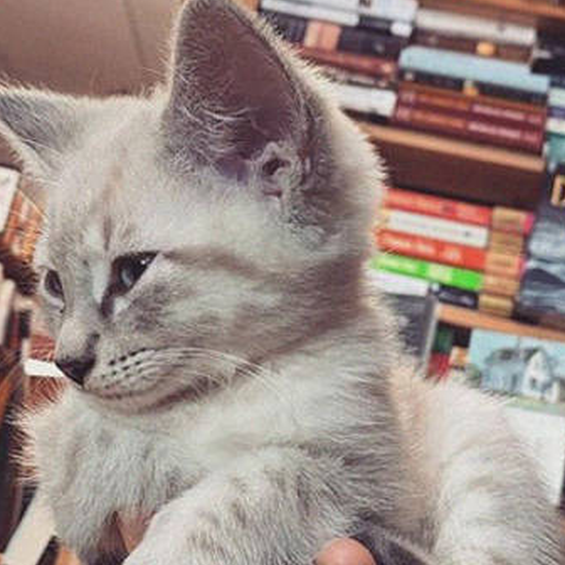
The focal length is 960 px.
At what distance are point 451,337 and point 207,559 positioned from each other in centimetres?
153

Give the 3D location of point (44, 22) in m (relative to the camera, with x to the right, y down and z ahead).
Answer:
(-1.20, -1.31, 4.81)

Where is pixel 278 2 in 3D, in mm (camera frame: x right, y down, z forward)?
(-10, -607, 2099)

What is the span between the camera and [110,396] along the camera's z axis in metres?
0.67

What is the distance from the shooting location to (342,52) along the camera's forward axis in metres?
2.09

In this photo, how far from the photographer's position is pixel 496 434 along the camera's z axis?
0.78 meters

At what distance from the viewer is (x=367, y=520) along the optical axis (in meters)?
0.65

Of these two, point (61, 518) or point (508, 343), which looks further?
point (508, 343)

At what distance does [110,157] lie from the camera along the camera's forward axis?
79 centimetres

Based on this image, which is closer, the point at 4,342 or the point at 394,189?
the point at 394,189

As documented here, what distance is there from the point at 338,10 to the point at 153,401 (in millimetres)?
1596

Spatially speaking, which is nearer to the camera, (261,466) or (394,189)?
(261,466)

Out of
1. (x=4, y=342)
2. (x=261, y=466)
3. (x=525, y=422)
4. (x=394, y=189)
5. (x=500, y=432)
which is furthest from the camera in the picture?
(x=4, y=342)

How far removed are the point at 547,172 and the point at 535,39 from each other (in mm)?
342

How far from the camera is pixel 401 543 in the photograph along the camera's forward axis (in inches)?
25.1

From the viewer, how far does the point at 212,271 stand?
0.70 metres

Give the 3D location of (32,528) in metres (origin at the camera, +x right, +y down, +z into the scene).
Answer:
(-0.48, 0.47, 1.82)

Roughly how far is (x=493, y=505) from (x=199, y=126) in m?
0.35

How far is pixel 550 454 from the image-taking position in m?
1.86

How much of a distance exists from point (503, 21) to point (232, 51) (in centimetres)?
166

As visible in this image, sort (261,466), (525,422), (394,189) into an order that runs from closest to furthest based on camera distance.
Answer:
(261,466) → (525,422) → (394,189)

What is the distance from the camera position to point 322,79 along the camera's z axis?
33.6 inches

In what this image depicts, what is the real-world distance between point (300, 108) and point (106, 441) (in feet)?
0.90
